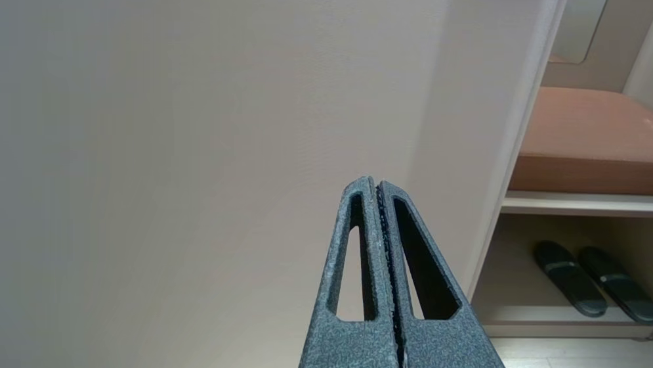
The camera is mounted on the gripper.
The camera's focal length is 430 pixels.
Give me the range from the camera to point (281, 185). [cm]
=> 57.0cm
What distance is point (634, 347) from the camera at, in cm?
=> 103.5cm
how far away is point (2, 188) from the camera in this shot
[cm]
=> 59.6cm
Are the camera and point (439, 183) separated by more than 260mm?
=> yes
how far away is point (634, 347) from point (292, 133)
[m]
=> 1.090m
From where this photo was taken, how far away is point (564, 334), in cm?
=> 105.9cm
